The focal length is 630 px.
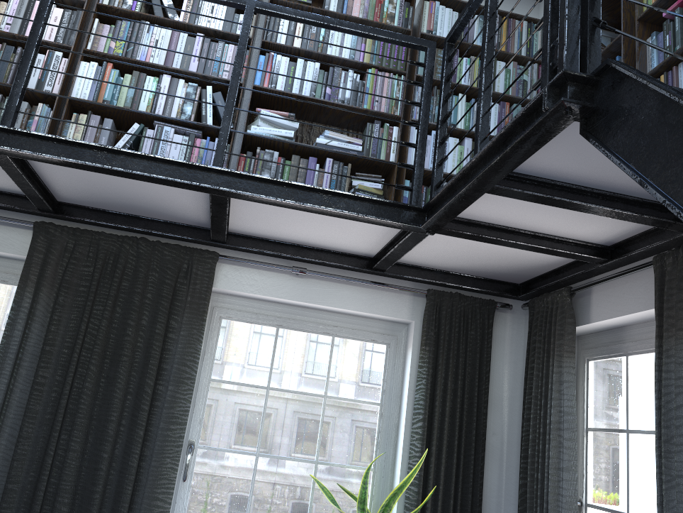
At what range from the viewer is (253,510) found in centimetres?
329

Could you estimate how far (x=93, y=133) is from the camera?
3177 mm

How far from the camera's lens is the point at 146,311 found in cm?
319

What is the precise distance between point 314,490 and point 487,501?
918 millimetres

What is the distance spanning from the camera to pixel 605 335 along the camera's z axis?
309cm

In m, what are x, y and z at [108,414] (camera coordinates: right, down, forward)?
(-1.11, 0.75, 3.01)

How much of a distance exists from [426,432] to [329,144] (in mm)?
1619

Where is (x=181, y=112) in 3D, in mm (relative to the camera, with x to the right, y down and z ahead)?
(-845, -761, 3288)

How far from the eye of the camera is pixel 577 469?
2.86 metres

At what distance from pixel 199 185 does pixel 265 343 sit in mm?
1262

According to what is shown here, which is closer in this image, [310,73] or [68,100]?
[68,100]

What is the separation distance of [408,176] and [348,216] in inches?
41.0

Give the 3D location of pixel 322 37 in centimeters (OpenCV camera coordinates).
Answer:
(-11, -126, 356)

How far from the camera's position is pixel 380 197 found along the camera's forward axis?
3425mm

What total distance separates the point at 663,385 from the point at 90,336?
2534mm

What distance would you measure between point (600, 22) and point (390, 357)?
7.64 feet

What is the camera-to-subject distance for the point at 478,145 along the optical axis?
2.18 metres

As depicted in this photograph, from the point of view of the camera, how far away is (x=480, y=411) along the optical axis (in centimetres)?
337

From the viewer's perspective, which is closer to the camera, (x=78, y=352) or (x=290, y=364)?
(x=78, y=352)

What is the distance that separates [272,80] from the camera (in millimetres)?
3438

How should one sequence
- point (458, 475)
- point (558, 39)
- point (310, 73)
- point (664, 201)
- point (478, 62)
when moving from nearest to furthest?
point (664, 201), point (558, 39), point (458, 475), point (310, 73), point (478, 62)

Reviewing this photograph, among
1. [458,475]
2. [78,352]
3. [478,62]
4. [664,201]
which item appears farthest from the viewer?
[478,62]
